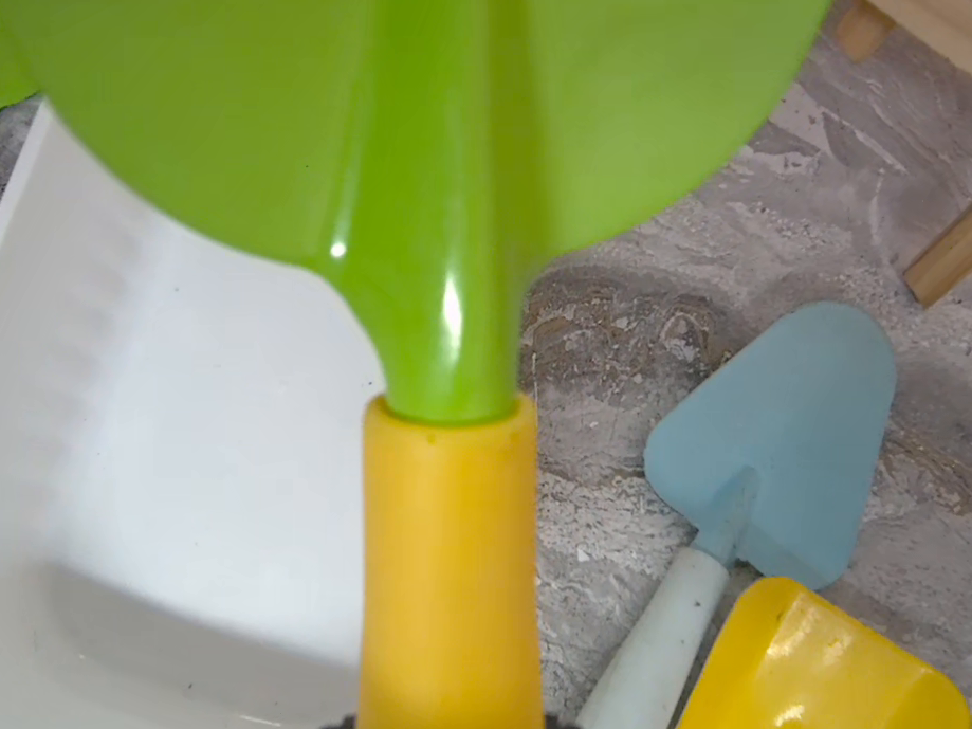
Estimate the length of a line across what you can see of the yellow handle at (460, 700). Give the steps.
True size ~ 1.8 cm
Endpoints: (359, 700), (542, 700)
Size in the image = 542 - 359 = 183 px
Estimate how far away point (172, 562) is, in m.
0.256
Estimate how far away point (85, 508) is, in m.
0.260
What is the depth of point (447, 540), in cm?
6.6
